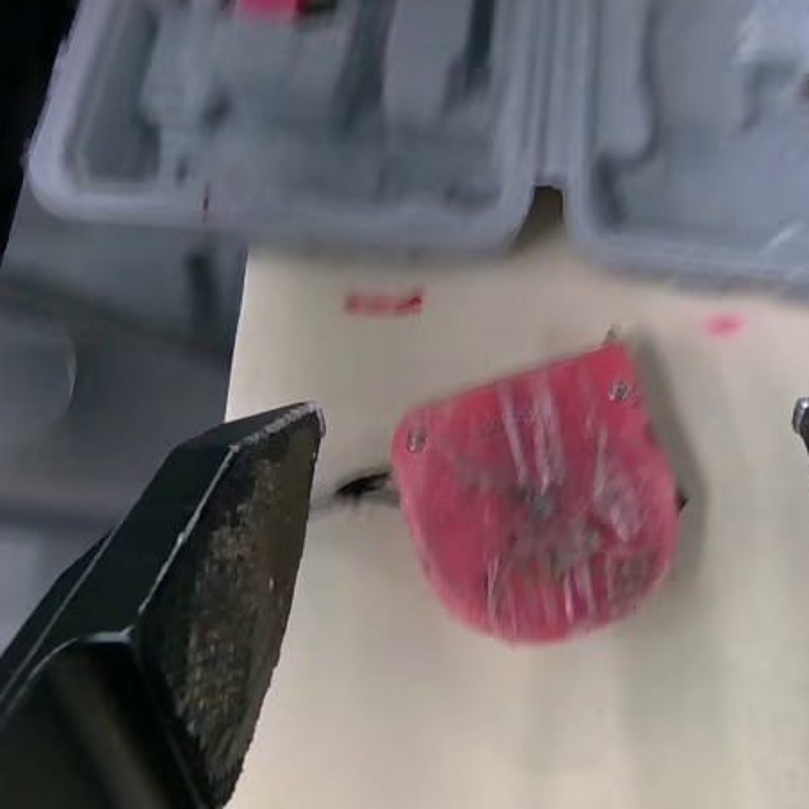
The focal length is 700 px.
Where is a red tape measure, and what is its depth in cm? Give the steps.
Position in the image: (537, 499)
Edge pixels: (498, 379), (586, 631)
Span in the image = √((586 − 498)² + (631 − 379)²) = 267 px
Actual span ≈ 5.7 cm
Distance = focal length × actual span / span in the image = 700 × 5.7 / 267 = 14.9 cm
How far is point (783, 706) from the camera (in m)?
0.158
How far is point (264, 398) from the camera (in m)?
0.171
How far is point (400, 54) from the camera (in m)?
0.189
